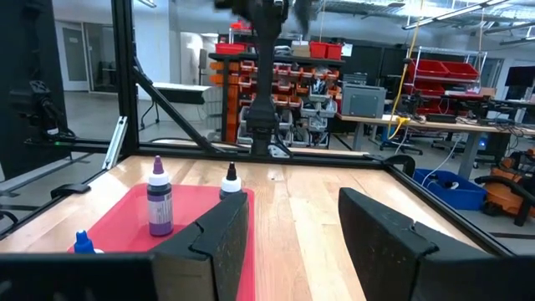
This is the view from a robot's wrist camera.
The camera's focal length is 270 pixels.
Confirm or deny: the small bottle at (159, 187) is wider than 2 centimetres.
yes
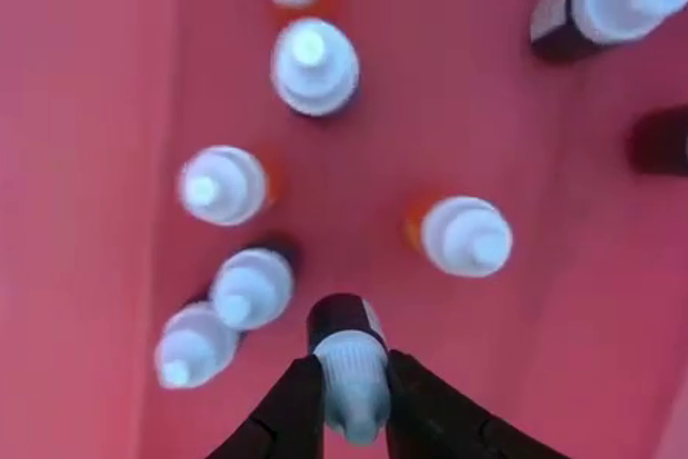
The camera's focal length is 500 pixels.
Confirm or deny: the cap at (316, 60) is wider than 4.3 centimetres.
no
